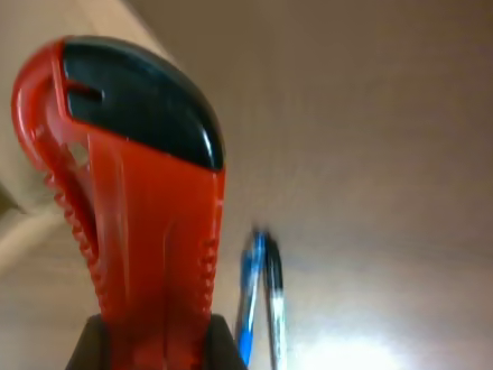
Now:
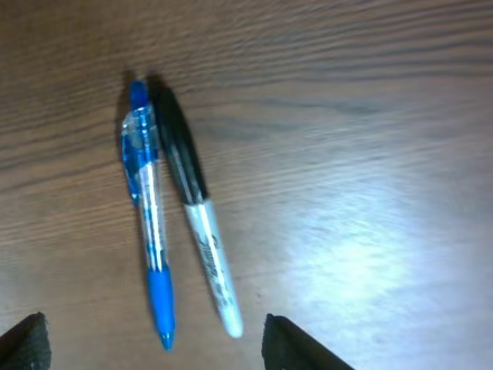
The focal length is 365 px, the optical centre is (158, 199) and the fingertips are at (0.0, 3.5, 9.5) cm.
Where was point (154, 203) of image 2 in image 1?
[254, 293]
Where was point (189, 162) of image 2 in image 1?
[278, 275]
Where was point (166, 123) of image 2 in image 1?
[270, 254]
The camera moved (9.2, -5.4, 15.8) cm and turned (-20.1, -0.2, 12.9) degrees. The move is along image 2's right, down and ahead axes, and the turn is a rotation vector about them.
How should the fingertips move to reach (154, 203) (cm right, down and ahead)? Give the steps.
Same point in image 1: (254, 293)
Lens distortion: small
Without the rotation = (254, 293) rotated by (20.1, 0.2, -12.9) degrees = (258, 140)
Parallax in x = 258 - 154 = 104 px
Pixels from centre = 258 - 158 = 100 px
Depth = (focal length · move right - pixels from centre · move ahead) / parallax = (365 · 9.2 - 100 · 15.8) / 104 = (3358 - 1580) / 104 = 1778 / 104 = 17.1 cm
Right of the camera = (x - centre x) · depth / focal length = (154 - 158) · 17.1 / 365 = -0.2 cm
Down from the camera = (y - centre y) · depth / focal length = (203 - 199) · 17.1 / 365 = 0.2 cm
From the fingertips = (right, down, depth) - fingertips = (-0.2, 0.2, 17.1) - (0.0, 3.5, 9.5) = (-0.2, -3.3, 7.6) cm
Between the fingers? no
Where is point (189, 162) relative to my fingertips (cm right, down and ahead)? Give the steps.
Same point in image 1: (278, 275)
Lens distortion: small
Without the rotation = (278, 275) rotated by (20.1, 0.2, -12.9) degrees = (279, 118)
Parallax in x = 279 - 189 = 90 px
Pixels from centre = 279 - 158 = 121 px
Depth = (focal length · move right - pixels from centre · move ahead) / parallax = (365 · 9.2 - 121 · 15.8) / 90 = (3358 - 1911.8) / 90 = 1446.2 / 90 = 16.1 cm
Right of the camera = (x - centre x) · depth / focal length = (189 - 158) · 16.1 / 365 = 1.4 cm
Down from the camera = (y - centre y) · depth / focal length = (162 - 199) · 16.1 / 365 = -1.6 cm
From the fingertips = (right, down, depth) - fingertips = (1.4, -1.6, 16.1) - (0.0, 3.5, 9.5) = (1.4, -5.1, 6.6) cm
Between the fingers? no
